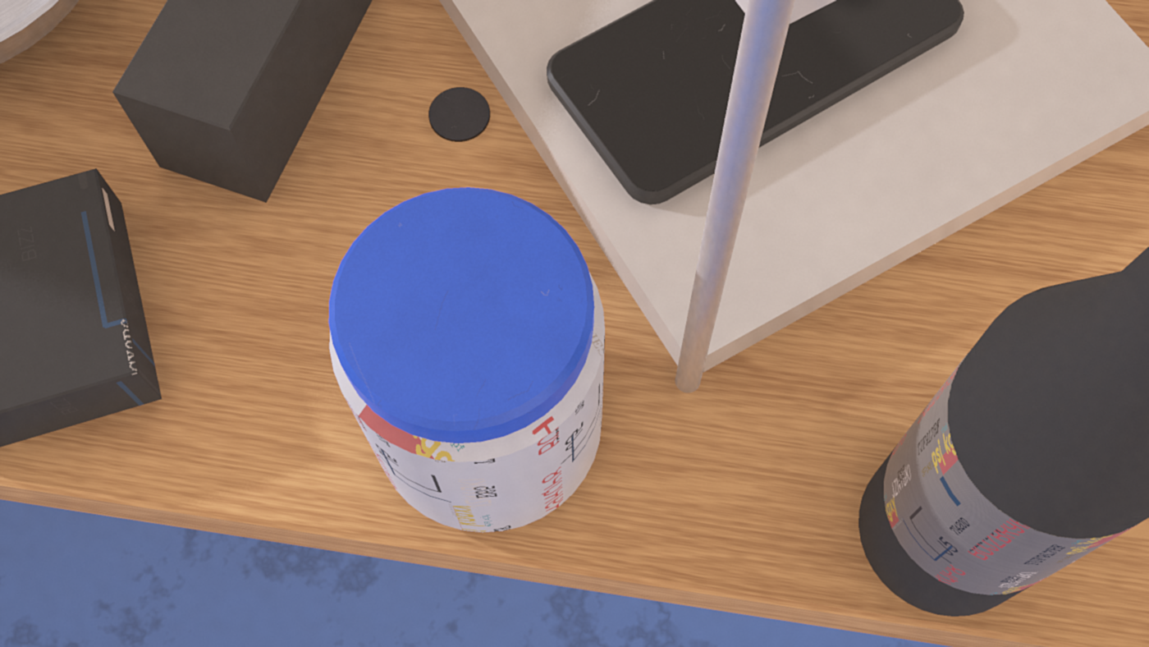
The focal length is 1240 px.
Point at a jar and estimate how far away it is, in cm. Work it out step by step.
Position in the image: (472, 355)
Endpoints: (331, 359), (603, 359)
Span in the image = 603 − 331 = 272 px
Physical span ≈ 7.6 cm
Distance = focal length × physical span ÷ span in the image = 1240 × 7.6 ÷ 272 = 34.6 cm
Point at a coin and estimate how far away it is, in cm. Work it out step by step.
Position in the image: (459, 114)
Endpoints: (428, 114), (489, 114)
Span in the image = 489 − 428 = 61 px
Physical span ≈ 2.4 cm
Distance = focal length × physical span ÷ span in the image = 1240 × 2.4 ÷ 61 = 48.8 cm
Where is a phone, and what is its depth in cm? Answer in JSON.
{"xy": [684, 71], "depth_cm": 47.1}
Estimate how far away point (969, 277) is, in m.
0.47
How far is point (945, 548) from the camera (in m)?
0.36
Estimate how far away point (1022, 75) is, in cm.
47.9
